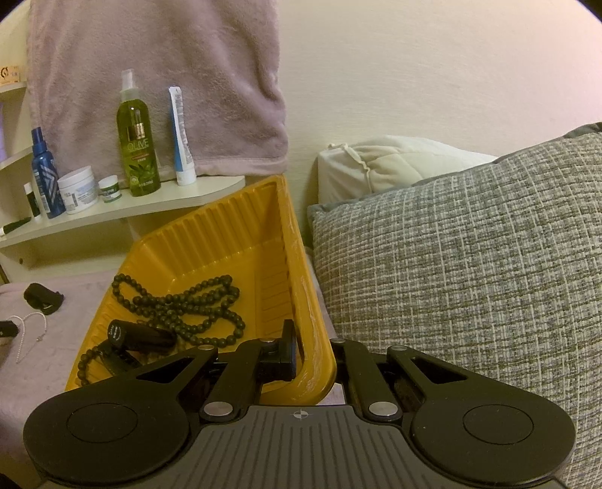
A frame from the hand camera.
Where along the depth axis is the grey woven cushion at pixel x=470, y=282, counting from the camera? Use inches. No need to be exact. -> approximately 7 inches
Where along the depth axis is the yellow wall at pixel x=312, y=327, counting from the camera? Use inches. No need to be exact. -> approximately 4 inches
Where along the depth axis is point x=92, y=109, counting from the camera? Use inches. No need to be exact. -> approximately 11 inches
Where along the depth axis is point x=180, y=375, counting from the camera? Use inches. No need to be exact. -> approximately 3 inches
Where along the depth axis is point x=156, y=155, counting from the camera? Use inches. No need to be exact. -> approximately 13 inches
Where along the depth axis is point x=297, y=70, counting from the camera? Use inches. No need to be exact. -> approximately 13 inches
